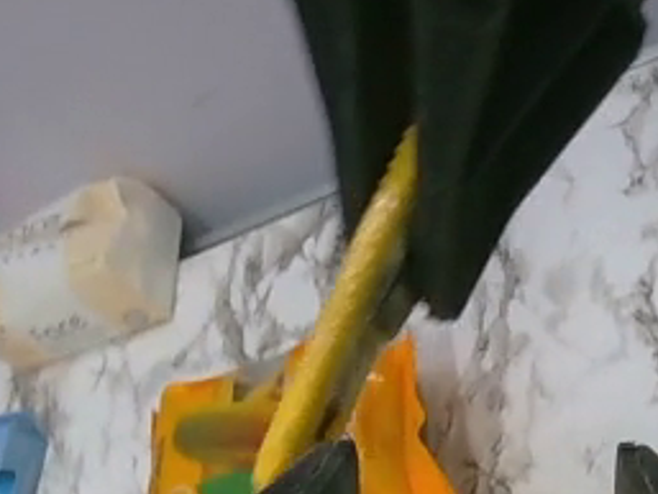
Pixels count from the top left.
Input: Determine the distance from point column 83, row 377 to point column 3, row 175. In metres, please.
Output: approx. 0.153 metres
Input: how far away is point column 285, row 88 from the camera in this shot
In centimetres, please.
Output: approx. 71.6 centimetres
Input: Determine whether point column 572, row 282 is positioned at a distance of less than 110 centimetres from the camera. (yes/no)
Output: yes
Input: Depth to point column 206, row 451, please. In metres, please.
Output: approx. 0.555 metres
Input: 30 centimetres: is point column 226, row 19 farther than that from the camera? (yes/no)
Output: yes
